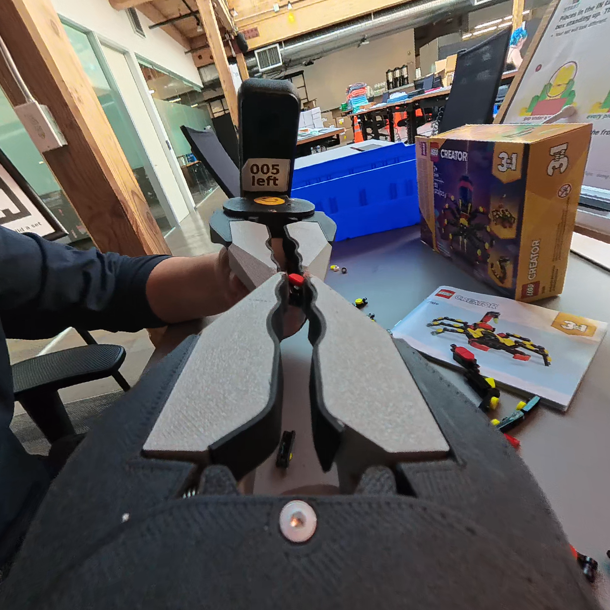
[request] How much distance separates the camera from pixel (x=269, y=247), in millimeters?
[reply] 186 mm
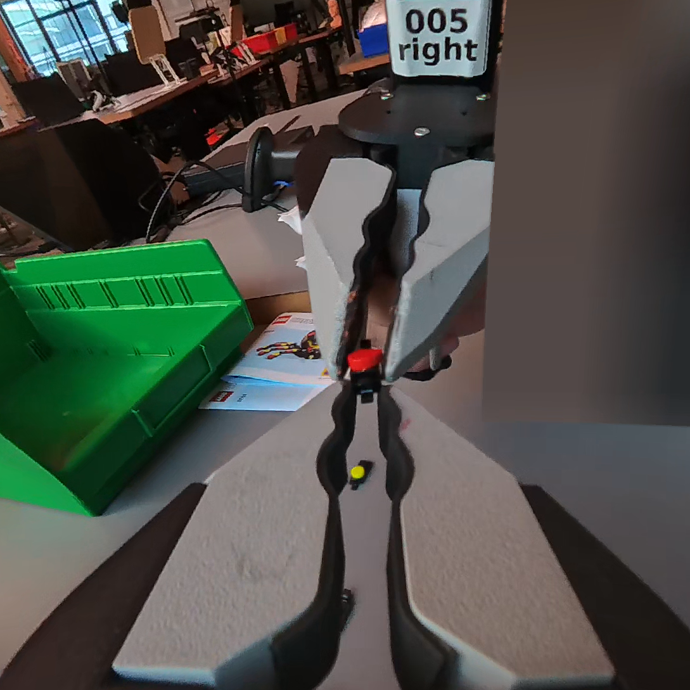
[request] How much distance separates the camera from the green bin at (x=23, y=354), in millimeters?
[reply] 558 mm
